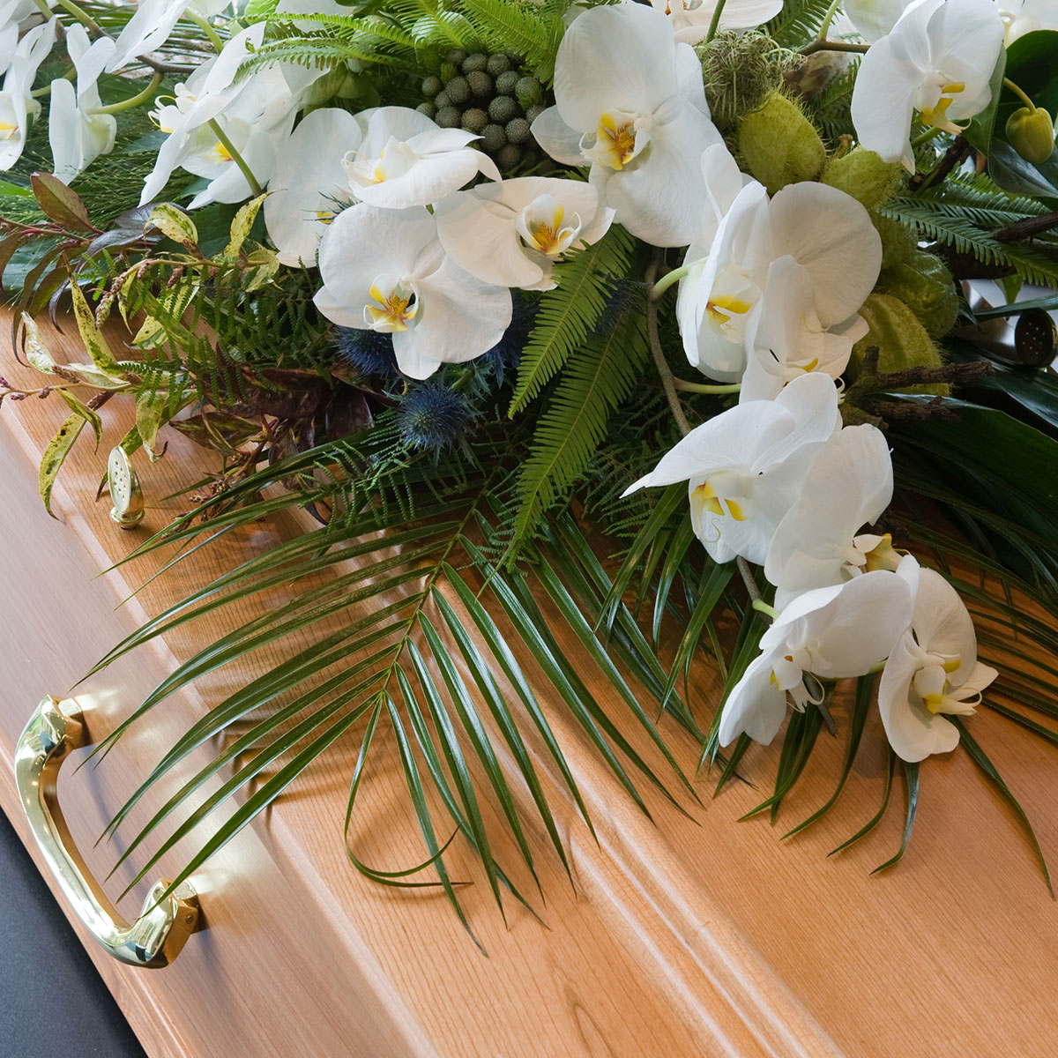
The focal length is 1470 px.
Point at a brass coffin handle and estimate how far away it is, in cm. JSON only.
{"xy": [68, 861], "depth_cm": 84.7}
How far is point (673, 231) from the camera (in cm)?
71.8
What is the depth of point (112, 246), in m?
0.812
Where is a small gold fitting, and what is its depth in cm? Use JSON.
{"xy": [123, 490], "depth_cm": 80.6}
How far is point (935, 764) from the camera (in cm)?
70.8
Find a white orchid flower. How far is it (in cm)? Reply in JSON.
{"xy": [749, 466], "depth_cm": 66.4}
